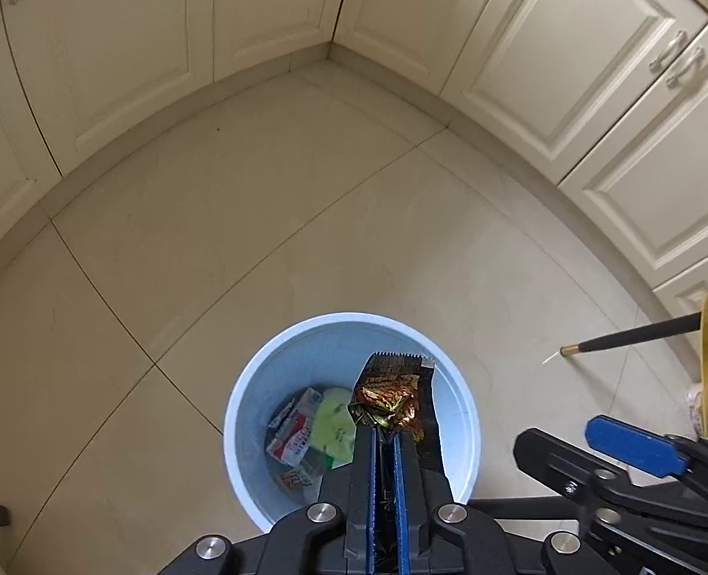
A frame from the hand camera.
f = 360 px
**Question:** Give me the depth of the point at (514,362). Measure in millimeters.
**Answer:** 725

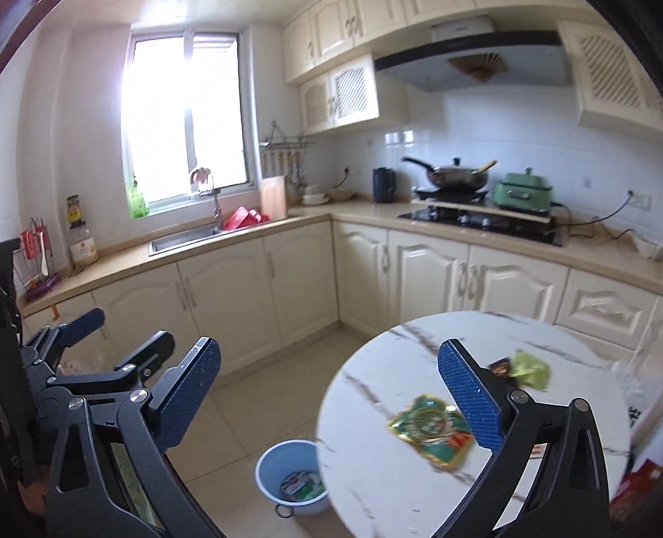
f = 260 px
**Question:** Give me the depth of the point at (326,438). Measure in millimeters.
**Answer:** 298

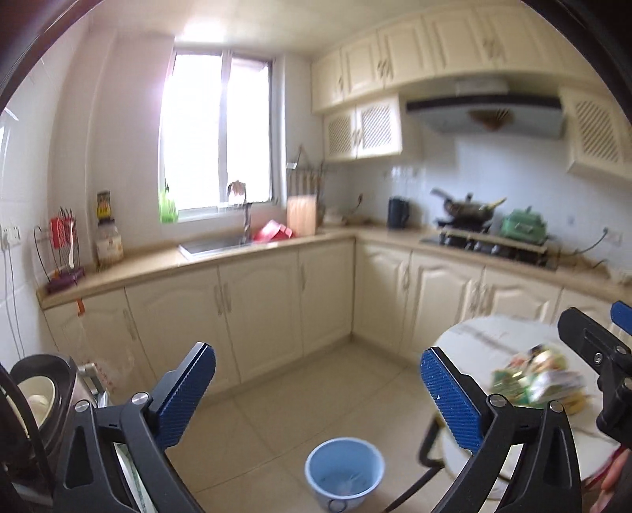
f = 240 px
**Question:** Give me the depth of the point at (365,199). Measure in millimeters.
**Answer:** 1958

